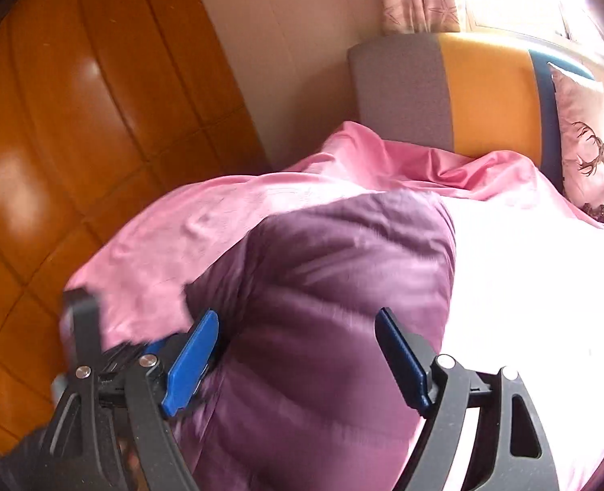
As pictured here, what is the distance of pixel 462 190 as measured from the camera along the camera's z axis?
0.684m

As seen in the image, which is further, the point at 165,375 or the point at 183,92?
the point at 183,92

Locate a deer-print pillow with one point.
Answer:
(585, 139)

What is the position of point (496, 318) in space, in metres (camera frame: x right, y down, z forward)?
(0.221, 0.081, 0.211)

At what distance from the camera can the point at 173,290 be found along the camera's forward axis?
17.02 inches

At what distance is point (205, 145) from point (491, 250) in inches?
52.94

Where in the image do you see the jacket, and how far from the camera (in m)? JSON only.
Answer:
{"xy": [335, 300], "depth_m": 0.140}

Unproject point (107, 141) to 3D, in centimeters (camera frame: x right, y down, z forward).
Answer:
(-83.4, -45.3, 76.7)

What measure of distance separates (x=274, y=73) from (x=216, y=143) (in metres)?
0.524

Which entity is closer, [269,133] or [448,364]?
[448,364]

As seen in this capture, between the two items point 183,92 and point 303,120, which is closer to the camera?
point 183,92

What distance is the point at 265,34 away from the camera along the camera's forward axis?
983 mm

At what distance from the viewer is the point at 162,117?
96.5 centimetres

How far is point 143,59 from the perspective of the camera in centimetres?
76.9

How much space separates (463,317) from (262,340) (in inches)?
8.77

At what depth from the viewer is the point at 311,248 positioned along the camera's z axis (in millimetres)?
168

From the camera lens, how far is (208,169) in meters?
1.277

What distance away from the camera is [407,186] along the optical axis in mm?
807

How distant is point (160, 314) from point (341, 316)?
1.275ft
